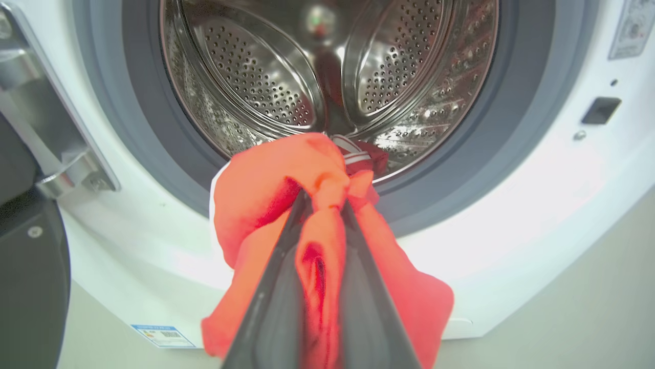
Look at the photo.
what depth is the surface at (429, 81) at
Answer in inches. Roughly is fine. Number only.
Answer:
21
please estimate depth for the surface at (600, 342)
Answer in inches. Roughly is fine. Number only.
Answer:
19
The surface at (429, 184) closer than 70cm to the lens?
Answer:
Yep
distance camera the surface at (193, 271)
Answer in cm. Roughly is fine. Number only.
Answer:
29
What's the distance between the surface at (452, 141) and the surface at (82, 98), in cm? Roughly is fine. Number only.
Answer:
33
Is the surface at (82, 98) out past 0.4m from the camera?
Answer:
Nope
